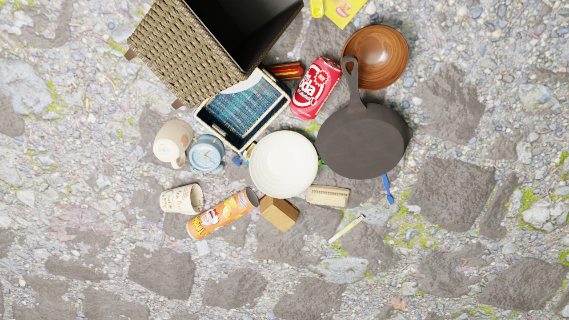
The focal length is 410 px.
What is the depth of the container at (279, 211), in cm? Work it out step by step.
Edge pixels: (261, 198), (294, 224)
Physical span across the view ~ 11.8 cm
Span in the image = sqrt((294 - 261)**2 + (224 - 198)**2) = 42 px
Distance = focal length * physical span / span in the image = 410 * 11.8 / 42 = 115.2 cm
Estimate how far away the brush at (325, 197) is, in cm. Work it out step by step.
Edge pixels: (306, 193), (348, 198)
Physical span across the view ~ 11.7 cm
Span in the image = sqrt((348 - 306)**2 + (198 - 193)**2) = 42 px
Distance = focal length * physical span / span in the image = 410 * 11.7 / 42 = 114.2 cm
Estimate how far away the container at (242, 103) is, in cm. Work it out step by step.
Edge pixels: (272, 74), (214, 135)
Physical span across the view ~ 19.5 cm
Span in the image = sqrt((272 - 214)**2 + (135 - 74)**2) = 84 px
Distance = focal length * physical span / span in the image = 410 * 19.5 / 84 = 95.2 cm
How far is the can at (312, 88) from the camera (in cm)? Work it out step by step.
Edge pixels: (332, 60), (296, 116)
Physical span across the view ~ 15.6 cm
Span in the image = sqrt((332 - 296)**2 + (116 - 60)**2) = 67 px
Distance = focal length * physical span / span in the image = 410 * 15.6 / 67 = 95.5 cm
